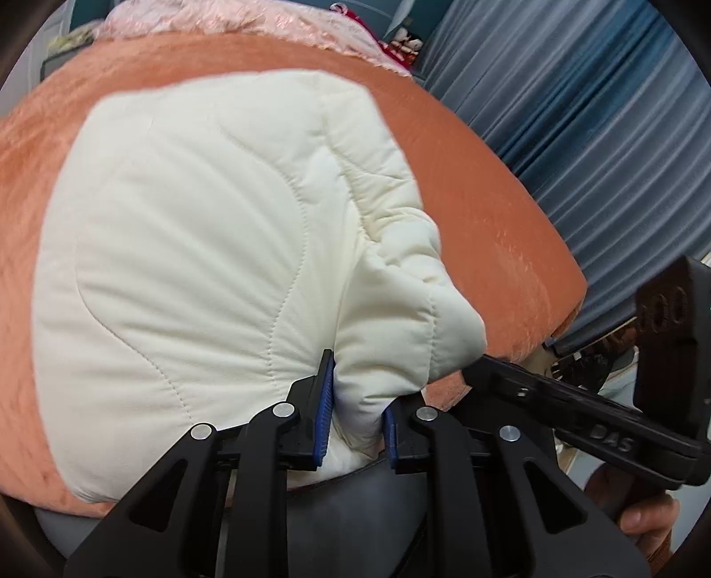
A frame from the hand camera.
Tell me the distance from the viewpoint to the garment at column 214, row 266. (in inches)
Looks like 4.5 inches.
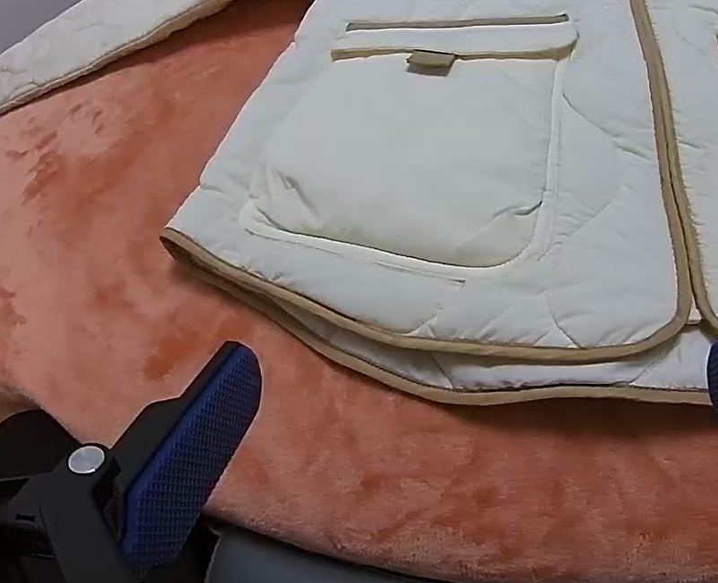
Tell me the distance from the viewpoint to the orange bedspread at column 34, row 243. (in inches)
Looks like 13.0 inches.
